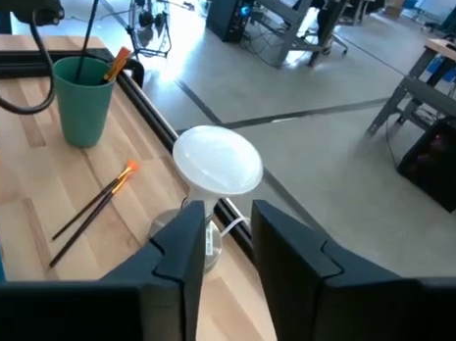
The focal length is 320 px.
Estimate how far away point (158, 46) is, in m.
2.76
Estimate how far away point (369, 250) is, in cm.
173.3
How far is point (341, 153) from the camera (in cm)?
243.2
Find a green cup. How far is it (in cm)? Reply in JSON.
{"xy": [82, 95], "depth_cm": 44.5}
